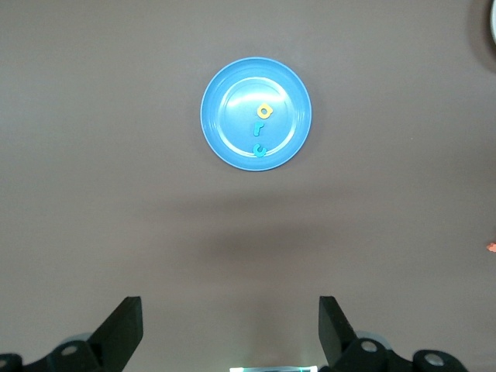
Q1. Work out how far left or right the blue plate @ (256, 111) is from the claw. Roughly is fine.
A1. The horizontal offset in the image from the tool tip to the blue plate is 2 centimetres right.

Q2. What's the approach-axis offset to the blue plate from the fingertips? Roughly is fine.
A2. The remaining forward travel before the fingers are even with the blue plate is 40 centimetres.

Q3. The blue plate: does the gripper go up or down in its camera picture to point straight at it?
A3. To aim directly at the blue plate, the end effector must shift, in its own camera frame, up.

